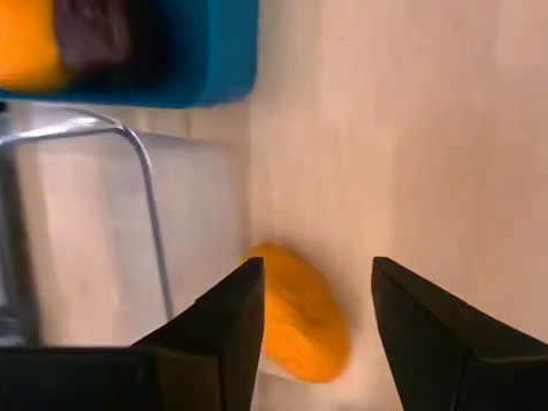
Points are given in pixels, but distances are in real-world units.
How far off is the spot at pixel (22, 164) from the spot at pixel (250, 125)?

~23.8 cm

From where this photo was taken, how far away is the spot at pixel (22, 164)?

Close to 34.2 cm.

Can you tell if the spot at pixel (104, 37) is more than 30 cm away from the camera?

No.

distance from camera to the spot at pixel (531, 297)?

Approximately 19.8 cm.

